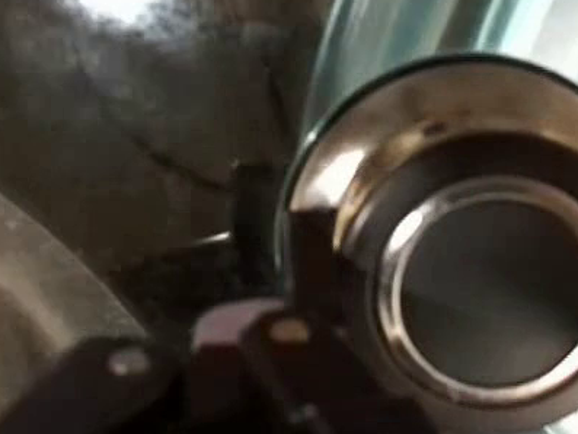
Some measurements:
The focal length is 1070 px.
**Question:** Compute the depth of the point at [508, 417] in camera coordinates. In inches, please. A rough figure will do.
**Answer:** 6

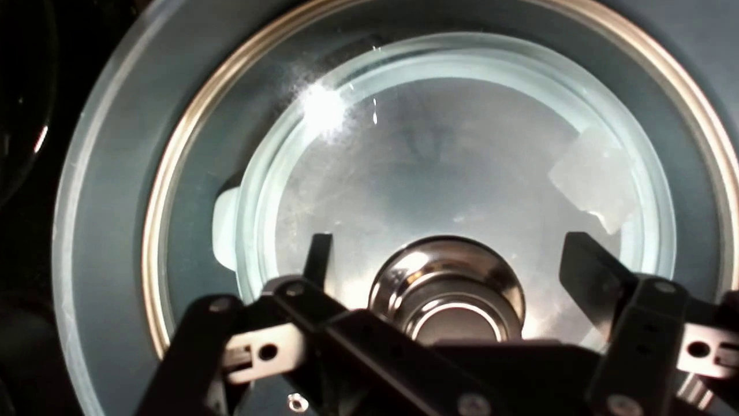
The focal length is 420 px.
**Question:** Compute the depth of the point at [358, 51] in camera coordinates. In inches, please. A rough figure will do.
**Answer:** 8

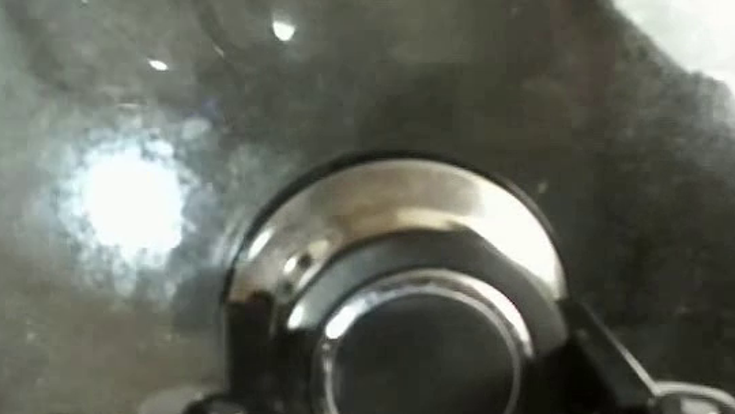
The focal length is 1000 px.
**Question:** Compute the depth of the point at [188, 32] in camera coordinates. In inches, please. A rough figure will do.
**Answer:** 9

